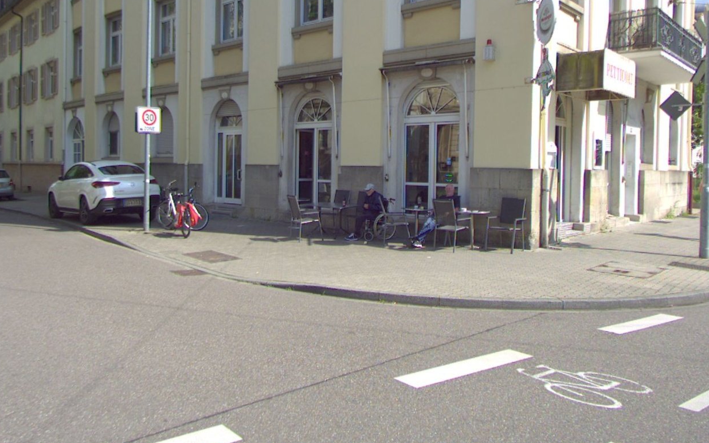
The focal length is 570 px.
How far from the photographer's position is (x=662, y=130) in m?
19.0

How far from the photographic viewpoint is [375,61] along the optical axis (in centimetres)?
1366

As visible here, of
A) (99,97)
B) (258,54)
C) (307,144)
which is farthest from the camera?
(99,97)

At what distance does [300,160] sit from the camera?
762 inches

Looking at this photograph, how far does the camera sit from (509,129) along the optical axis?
11.8 meters

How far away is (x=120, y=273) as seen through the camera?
28.4ft

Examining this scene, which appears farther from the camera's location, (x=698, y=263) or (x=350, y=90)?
(x=350, y=90)

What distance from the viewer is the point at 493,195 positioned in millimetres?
12083

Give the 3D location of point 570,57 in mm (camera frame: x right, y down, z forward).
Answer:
(4488, -3327, 12167)

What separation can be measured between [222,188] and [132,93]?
5.91 m

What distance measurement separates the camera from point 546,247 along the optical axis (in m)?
11.7

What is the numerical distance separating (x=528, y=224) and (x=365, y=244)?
3213 mm

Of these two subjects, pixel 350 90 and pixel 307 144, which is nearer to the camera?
pixel 350 90

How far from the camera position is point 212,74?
1773 centimetres

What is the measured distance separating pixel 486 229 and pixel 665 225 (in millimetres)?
6866

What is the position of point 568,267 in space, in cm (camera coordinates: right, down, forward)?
(343, 69, 967)

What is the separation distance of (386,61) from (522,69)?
3.35m

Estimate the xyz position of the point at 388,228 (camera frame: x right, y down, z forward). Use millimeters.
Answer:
(766, 151, 13180)

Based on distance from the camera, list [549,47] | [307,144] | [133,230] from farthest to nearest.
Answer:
1. [307,144]
2. [133,230]
3. [549,47]

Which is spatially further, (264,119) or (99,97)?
(99,97)

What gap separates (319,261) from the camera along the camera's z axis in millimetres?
10110

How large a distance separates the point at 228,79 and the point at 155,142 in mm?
4852

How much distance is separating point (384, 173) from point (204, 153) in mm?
7072
